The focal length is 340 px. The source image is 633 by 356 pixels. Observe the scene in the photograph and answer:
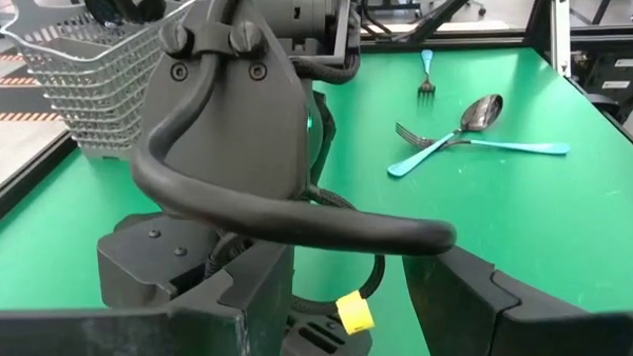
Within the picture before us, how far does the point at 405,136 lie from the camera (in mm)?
432

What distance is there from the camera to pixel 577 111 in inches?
18.25

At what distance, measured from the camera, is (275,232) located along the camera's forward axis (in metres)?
0.065

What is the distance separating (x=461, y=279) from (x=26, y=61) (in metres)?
0.482

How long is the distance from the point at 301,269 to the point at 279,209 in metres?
0.252

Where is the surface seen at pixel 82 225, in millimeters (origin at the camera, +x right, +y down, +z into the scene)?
(-249, 51, 363)

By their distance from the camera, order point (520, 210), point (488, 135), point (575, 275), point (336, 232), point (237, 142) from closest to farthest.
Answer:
1. point (336, 232)
2. point (237, 142)
3. point (575, 275)
4. point (520, 210)
5. point (488, 135)

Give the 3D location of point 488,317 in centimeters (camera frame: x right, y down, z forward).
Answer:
(3.2, 2.6, 6.1)

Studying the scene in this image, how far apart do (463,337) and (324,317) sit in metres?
0.150

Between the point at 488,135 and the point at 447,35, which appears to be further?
the point at 447,35

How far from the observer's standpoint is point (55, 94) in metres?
0.398

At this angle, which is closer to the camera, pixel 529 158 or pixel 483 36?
pixel 529 158

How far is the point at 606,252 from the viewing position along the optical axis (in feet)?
0.965

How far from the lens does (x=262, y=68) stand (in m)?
0.115

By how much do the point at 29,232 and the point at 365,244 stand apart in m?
0.433

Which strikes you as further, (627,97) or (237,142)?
(627,97)

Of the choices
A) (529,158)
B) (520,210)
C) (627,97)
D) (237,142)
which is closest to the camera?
(237,142)

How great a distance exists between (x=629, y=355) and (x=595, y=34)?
81.5cm

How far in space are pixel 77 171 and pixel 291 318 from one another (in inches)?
15.31

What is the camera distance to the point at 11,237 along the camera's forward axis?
0.358 metres

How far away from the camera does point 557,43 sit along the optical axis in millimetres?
566

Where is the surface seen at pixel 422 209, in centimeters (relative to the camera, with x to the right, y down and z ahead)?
(10.8, 3.2, 34.9)

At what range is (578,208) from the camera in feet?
1.096
